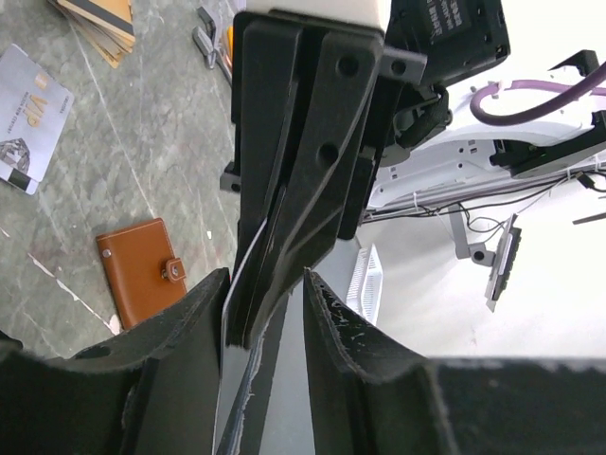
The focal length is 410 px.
Which way is the wallet at [146, 274] from the gripper, left or right? Answer: left
Forward distance along the gripper's axis, fingertips to the wallet at [146, 274]? Answer: 116 millimeters
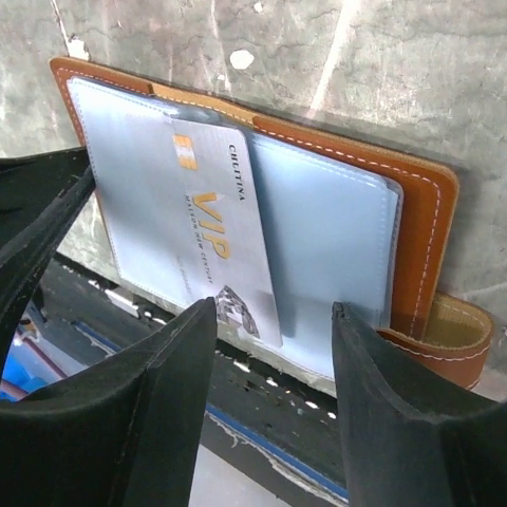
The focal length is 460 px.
Which way is the card holder at [442, 327] from the gripper, left or right? Answer: right
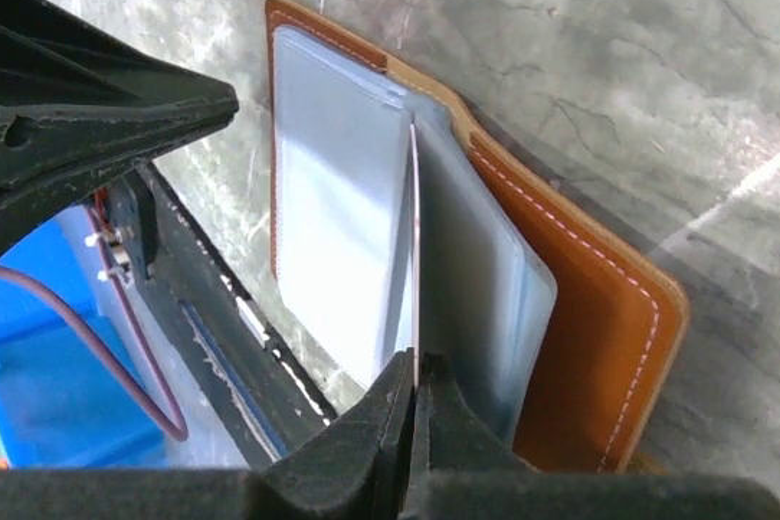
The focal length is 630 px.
Which way is the card holder at [618, 323] from the gripper, left or right? Answer: right
